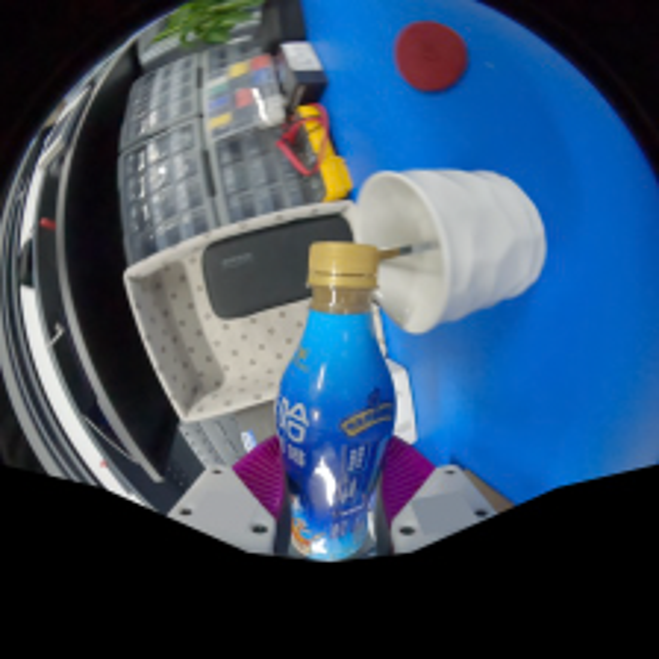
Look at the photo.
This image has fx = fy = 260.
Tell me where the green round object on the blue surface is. It's dark red, not green; it's near the top right.
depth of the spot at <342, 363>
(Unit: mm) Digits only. 88
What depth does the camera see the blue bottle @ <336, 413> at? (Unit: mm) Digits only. 85
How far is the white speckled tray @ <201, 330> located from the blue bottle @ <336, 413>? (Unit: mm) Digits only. 372
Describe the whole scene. A gripper with purple pads holds a blue bottle with a gold cap above a bright blue surface. A white cup lies on its side nearby, next to a light-coloured tray with a dark object inside, and a dark red round object sits farther off. Clear-fronted storage drawers, a yellow and red item and a green plant are also in view.
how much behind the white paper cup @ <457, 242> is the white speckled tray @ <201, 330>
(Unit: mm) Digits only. 301
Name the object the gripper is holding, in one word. Bottle
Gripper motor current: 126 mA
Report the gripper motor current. The gripper motor current is 126 mA.
